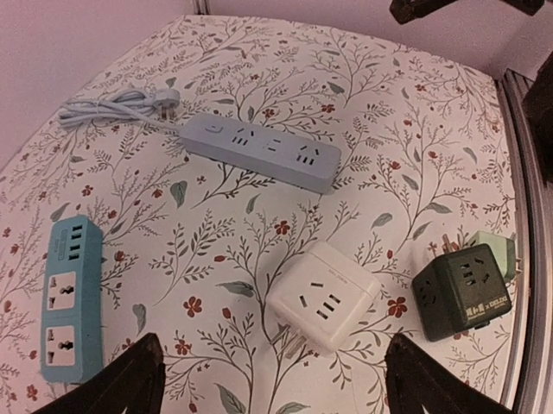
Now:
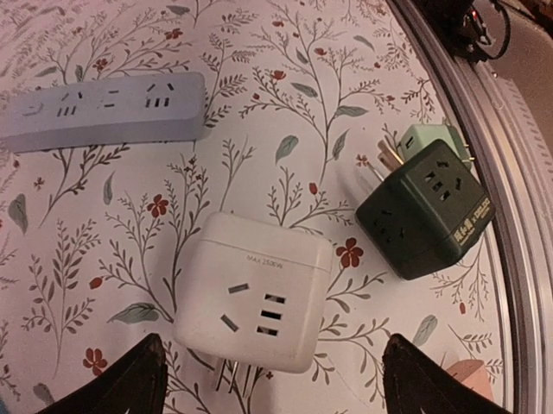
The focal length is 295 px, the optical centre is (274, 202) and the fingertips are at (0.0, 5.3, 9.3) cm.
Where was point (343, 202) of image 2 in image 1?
[407, 271]
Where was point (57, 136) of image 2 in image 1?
[226, 154]
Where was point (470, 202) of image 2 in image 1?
[490, 293]
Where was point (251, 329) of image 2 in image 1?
[313, 310]
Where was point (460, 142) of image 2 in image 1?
[512, 254]
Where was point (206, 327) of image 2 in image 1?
[289, 298]
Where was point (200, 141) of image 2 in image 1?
[325, 196]
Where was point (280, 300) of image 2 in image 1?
[337, 301]
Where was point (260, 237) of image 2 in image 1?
[341, 263]
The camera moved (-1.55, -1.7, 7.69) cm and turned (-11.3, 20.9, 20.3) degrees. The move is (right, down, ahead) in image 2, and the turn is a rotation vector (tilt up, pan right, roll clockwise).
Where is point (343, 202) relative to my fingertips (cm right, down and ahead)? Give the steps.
Match in image 1: (407, 271)
Lens distortion: too large to triangulate
Depth by eye: about 19.0 cm
Right of the camera: about 4.6 cm
Down from the camera: about 0.0 cm
Offset = (right, down, depth) - fingertips = (4.6, 0.0, 19.0) - (0.0, 5.3, 9.3) = (4.6, -5.3, 9.7) cm
If I closed now, would that point be between the fingertips? no
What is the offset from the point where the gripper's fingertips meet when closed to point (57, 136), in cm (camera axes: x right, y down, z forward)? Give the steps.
Match in image 1: (226, 154)
Lens distortion: too large to triangulate
Depth by eye: about 16.8 cm
Right of the camera: about -15.4 cm
Down from the camera: about -4.7 cm
Offset = (right, down, depth) - fingertips = (-15.4, -4.7, 16.8) - (0.0, 5.3, 9.3) = (-15.4, -10.0, 7.5) cm
If I closed now, would that point be between the fingertips? no
